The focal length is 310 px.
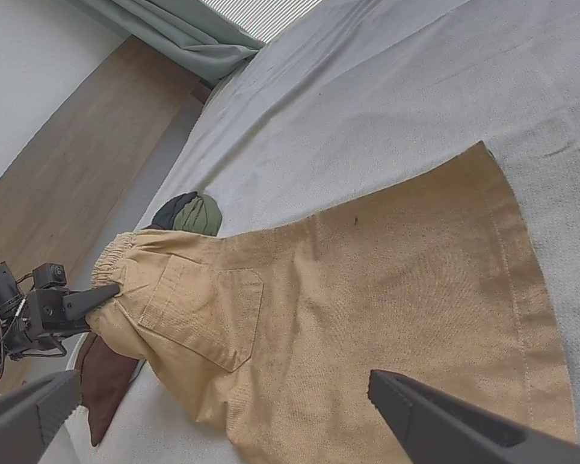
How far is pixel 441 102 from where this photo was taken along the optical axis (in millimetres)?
310

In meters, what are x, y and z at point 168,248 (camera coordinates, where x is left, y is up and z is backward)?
(0.144, -0.021, -0.353)

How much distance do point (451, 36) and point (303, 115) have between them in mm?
266

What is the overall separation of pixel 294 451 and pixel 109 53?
148.9cm

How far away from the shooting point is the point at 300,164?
450mm

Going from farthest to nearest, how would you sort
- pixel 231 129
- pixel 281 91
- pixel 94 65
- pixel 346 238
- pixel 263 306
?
pixel 94 65 → pixel 231 129 → pixel 281 91 → pixel 263 306 → pixel 346 238

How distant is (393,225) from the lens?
0.27 metres

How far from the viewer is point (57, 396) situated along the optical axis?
2.64 inches

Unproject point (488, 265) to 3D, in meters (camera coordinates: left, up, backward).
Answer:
(-0.135, -0.023, -0.199)

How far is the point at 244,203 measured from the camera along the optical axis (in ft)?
1.68

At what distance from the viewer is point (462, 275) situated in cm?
21.0

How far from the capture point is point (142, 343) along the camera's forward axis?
0.29m

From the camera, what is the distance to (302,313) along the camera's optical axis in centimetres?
29.7

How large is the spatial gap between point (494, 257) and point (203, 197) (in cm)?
53.5

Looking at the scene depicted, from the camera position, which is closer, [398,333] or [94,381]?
[398,333]

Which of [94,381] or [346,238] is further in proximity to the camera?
[94,381]

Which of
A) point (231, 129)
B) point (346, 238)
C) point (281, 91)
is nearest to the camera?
point (346, 238)

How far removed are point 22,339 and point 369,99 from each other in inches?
21.47

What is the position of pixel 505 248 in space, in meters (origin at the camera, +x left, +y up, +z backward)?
(-0.145, -0.012, -0.195)

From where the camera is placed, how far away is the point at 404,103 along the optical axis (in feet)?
1.16

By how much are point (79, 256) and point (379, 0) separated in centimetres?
108.8

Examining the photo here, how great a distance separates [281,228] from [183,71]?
4.206 ft

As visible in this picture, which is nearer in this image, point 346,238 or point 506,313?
point 506,313
